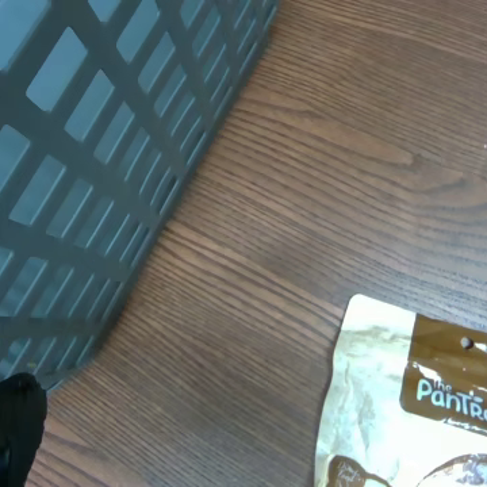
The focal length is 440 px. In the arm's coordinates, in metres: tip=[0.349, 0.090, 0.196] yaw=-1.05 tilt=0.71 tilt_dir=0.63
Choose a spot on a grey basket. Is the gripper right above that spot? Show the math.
Grey basket: pixel (31, 110)
Spot straight below the gripper: (297, 372)
Offset right in the image ≈ -0.078 m
Offset up in the image ≈ 0.084 m
Image right, in the arm's axes = (cos(yaw), sin(yaw)) = (cos(-1.05), sin(-1.05)) = (0.498, -0.867)
Image up, in the arm's axes = (-sin(yaw), cos(yaw)) = (0.867, 0.498)
Move = offset right × image right + offset up × image up = -0.078 × (0.498, -0.867) + 0.084 × (0.867, 0.498) = (0.034, 0.109) m
Goal = tip + move = (0.349, 0.090) + (0.034, 0.109) = (0.383, 0.199) m
Length of the move = √(0.034² + 0.109²) = 0.114 m
Lined up (within 0.02 m)? 0.114 ≥ 0.02, so no
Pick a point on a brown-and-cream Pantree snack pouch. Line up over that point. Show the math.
Brown-and-cream Pantree snack pouch: pixel (425, 376)
Spot straight below the gripper: (297, 372)
Offset right in the image ≈ 0.077 m
Offset up in the image ≈ -0.002 m
Image right, in the arm's axes = (cos(yaw), sin(yaw)) = (cos(-1.05), sin(-1.05)) = (0.498, -0.867)
Image up, in the arm's axes = (-sin(yaw), cos(yaw)) = (0.867, 0.498)
Move = offset right × image right + offset up × image up = 0.077 × (0.498, -0.867) + (-0.002) × (0.867, 0.498) = (0.037, -0.068) m
Goal = tip + move = (0.349, 0.090) + (0.037, -0.068) = (0.386, 0.022) m
Length of the move = √(0.037² + (-0.068)²) = 0.077 m
Lined up before moving (within 0.02 m)? 0.077 ≥ 0.02, so no
